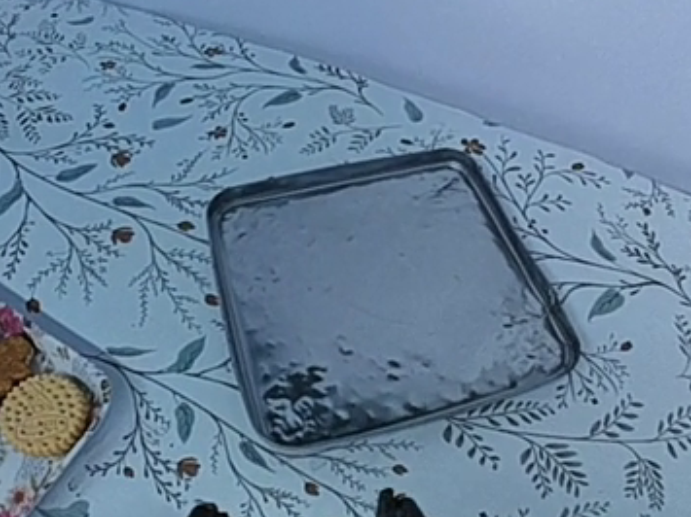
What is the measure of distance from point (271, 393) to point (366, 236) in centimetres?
12.2

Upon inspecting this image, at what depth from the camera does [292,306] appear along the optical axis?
0.377 metres

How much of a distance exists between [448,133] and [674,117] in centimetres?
17.1

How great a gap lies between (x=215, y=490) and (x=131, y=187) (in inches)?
8.77

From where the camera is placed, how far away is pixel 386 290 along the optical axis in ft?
1.268

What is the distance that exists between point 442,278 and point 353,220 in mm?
70

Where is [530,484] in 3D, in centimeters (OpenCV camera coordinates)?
(9.4, 11.5, 31.6)

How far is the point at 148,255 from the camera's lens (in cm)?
39.9

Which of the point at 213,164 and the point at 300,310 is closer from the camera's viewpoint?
the point at 300,310

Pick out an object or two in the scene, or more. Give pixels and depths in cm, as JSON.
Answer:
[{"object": "silver lid", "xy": [380, 290], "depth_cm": 38.6}]

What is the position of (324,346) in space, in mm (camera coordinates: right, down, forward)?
(-11, 48, 360)

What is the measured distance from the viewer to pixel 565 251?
414mm

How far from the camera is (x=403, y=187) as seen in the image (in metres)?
0.442

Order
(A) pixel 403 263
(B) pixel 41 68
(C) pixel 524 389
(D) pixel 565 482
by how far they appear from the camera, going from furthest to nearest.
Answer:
(B) pixel 41 68
(A) pixel 403 263
(C) pixel 524 389
(D) pixel 565 482

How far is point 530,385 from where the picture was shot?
348 mm

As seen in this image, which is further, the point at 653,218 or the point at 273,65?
the point at 273,65

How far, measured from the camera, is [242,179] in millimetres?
445

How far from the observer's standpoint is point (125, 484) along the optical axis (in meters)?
0.306
